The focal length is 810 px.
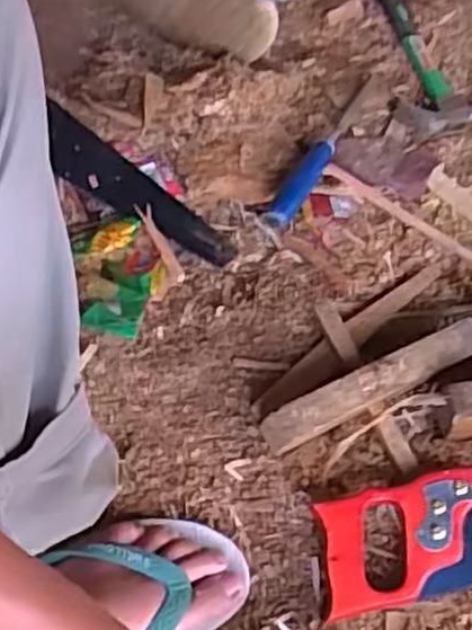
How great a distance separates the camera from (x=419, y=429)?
0.666 m

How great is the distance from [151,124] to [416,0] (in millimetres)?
309

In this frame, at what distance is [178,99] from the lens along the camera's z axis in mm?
794

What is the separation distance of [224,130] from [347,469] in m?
0.346

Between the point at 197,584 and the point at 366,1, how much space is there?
0.619 metres

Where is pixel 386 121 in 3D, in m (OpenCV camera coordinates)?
(0.144, -0.183, 0.808)

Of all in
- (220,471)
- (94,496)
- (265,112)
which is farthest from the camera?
(265,112)

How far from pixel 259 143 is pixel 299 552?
15.22 inches

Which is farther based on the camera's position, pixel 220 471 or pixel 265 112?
pixel 265 112

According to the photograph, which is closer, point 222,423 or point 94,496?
point 94,496

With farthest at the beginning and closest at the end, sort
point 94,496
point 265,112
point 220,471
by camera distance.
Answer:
1. point 265,112
2. point 220,471
3. point 94,496

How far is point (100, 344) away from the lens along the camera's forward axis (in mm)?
695

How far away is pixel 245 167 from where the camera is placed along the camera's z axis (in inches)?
30.56

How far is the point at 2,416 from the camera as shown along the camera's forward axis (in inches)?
16.68

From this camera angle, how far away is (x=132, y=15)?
89.2cm

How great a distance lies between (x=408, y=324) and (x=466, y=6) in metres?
0.395

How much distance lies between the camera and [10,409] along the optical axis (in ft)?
1.398

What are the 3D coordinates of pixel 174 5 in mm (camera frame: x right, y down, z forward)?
(-62, -303, 840)

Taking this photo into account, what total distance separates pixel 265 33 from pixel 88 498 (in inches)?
20.75

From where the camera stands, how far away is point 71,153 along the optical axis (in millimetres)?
777

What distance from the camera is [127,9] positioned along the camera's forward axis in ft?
2.943

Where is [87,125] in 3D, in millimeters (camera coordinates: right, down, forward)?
(-143, -179, 796)
